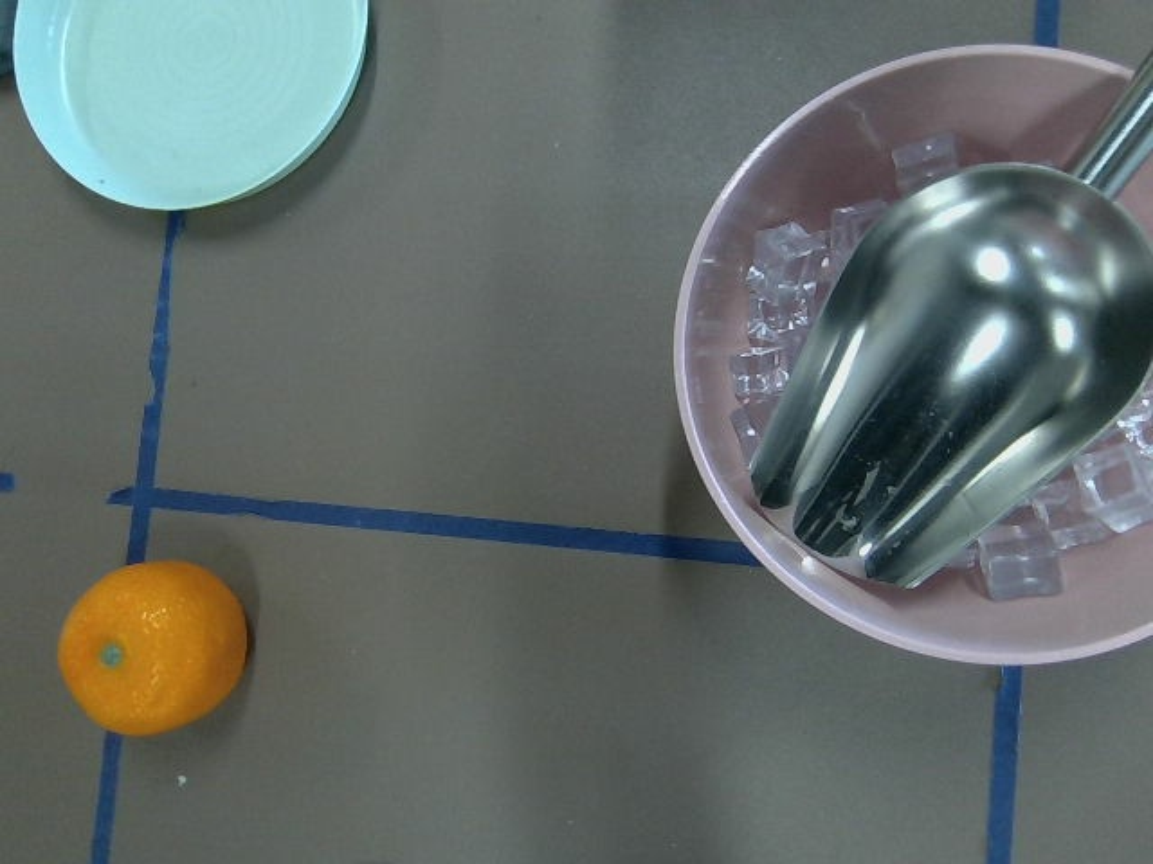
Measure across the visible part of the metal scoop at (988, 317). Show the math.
Real size ≈ 9.9 cm
Endpoints: (895, 204), (1089, 440)
Apparent size = √((1089 - 895)² + (440 - 204)²) = 306 px
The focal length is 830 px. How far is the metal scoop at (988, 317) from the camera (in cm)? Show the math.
Distance = focal length × real size / apparent size = 830 × 9.9 / 306 = 26.9 cm
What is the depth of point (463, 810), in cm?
37.7
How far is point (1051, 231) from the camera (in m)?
0.258
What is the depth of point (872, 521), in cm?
29.6
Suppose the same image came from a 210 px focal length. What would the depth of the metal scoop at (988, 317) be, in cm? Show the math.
Distance = focal length × real size / apparent size = 210 × 9.9 / 306 = 6.8 cm
